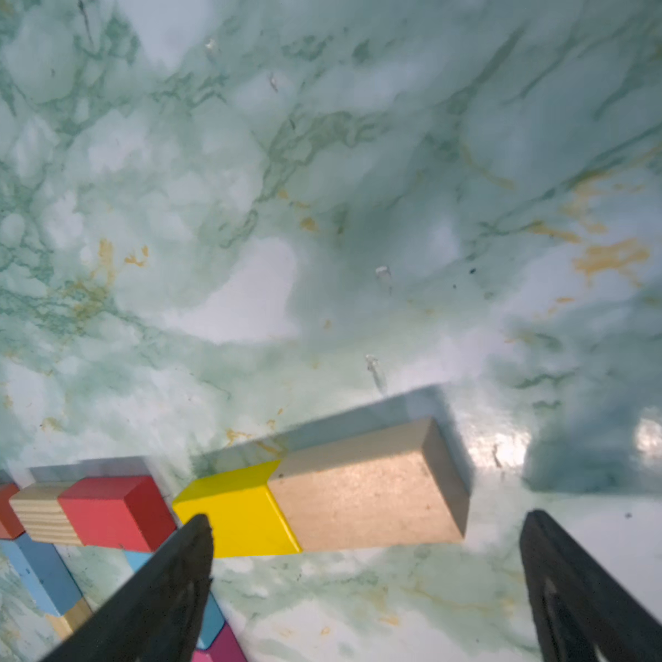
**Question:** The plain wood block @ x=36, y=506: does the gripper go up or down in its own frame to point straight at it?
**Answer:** down

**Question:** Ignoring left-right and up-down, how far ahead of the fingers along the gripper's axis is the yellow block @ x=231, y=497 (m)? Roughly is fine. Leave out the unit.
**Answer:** 0.03

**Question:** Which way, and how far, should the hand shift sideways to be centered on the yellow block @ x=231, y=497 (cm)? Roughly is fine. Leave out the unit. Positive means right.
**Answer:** -5

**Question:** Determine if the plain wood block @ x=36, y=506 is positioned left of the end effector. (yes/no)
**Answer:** yes

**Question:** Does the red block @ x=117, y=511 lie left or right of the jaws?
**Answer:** left

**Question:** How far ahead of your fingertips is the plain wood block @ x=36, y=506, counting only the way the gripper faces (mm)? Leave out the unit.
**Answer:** 75

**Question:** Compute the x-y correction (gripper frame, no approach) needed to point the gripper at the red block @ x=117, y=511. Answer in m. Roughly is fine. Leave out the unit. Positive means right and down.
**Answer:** (-0.11, 0.06)

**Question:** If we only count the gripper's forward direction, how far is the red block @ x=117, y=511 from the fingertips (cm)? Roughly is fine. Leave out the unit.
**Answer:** 5

